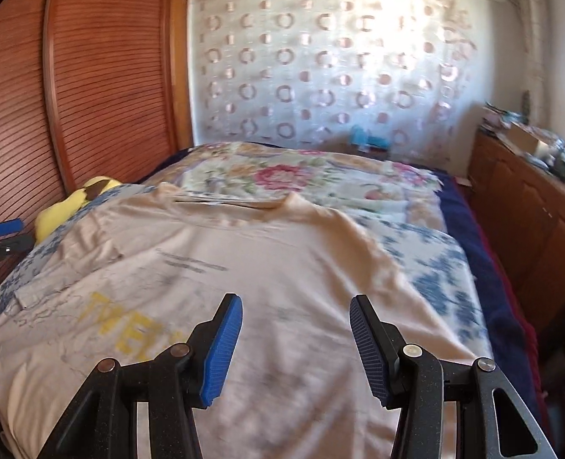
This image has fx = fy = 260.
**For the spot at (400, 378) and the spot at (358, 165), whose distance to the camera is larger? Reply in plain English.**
The spot at (358, 165) sits farther back.

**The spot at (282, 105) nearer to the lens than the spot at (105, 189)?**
no

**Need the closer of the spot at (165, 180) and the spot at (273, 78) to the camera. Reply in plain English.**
The spot at (165, 180), it seems.

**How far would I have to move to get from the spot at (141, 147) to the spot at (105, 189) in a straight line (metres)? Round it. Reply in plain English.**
It comes to 0.58 m.

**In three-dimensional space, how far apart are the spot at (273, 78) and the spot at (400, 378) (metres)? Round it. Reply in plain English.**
It's about 2.20 m.

